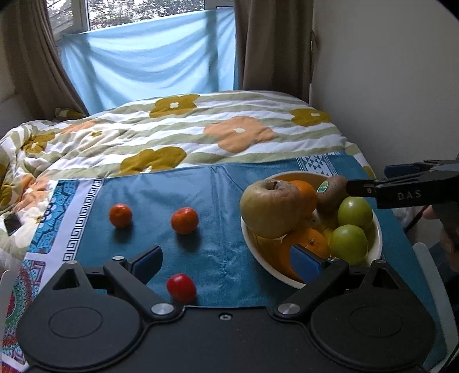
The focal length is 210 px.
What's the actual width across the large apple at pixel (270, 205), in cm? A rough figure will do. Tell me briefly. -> To fit around the large apple at pixel (270, 205), the fingers should spread 7 cm.
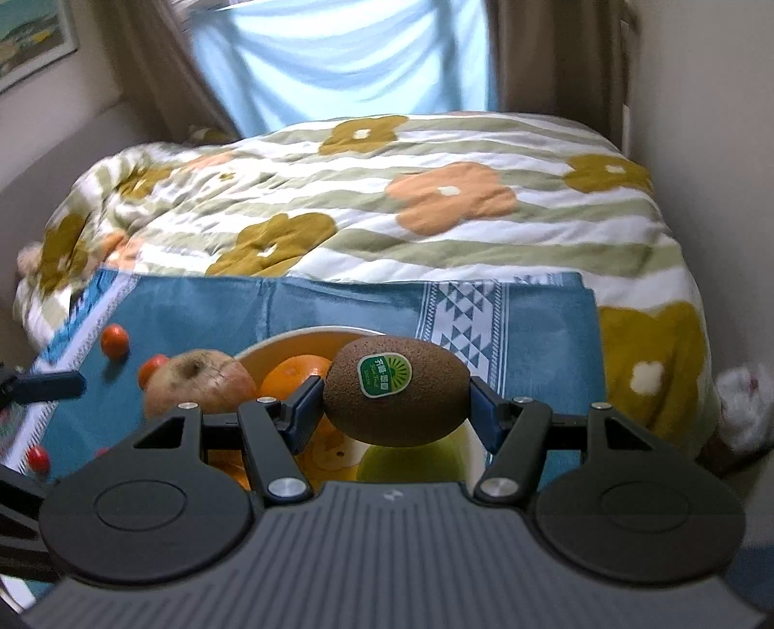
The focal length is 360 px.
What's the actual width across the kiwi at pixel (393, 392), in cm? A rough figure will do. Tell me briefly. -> To fit around the kiwi at pixel (393, 392), the fingers should spread 5 cm.
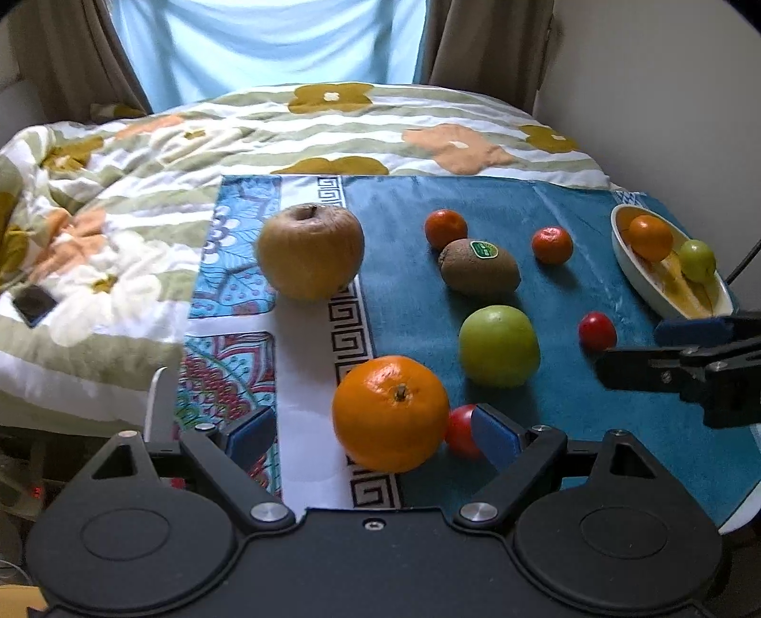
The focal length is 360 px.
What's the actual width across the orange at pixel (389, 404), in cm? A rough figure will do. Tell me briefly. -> To fit around the orange at pixel (389, 404), the fingers should spread 6 cm.
